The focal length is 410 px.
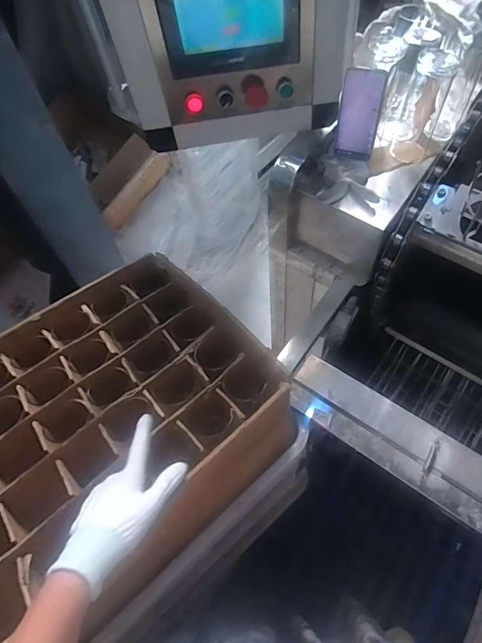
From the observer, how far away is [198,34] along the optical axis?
0.59 m

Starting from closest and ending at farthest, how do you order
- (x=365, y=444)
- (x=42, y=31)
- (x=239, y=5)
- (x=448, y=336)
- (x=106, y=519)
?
(x=106, y=519), (x=239, y=5), (x=365, y=444), (x=448, y=336), (x=42, y=31)

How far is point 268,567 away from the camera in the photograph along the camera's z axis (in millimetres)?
1375

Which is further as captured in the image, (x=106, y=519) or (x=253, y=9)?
(x=253, y=9)

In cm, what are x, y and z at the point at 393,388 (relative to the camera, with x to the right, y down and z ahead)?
(38.0, 16.1, 100.4)

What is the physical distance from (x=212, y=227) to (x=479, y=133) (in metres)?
1.38

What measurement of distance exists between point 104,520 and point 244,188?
5.858ft

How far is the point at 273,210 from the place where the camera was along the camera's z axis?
797 mm

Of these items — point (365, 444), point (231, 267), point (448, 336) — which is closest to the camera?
point (365, 444)

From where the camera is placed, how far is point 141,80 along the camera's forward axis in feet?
2.10

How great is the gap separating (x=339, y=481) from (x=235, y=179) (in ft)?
4.66

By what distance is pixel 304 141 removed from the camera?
2.524ft

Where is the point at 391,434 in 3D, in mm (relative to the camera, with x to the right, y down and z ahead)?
(254, 185, 684)

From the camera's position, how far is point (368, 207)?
728mm

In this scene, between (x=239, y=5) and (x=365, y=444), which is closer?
(x=239, y=5)

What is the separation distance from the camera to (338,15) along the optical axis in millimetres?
592

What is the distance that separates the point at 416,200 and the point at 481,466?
0.46m

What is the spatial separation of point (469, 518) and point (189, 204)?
1504 millimetres

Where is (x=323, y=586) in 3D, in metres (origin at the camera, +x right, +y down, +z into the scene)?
(0.261, 0.806, 1.323)

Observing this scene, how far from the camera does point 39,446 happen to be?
59.9 cm

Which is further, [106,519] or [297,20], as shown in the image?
[297,20]

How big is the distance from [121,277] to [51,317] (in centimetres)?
13.4

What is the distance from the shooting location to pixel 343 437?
27.14 inches
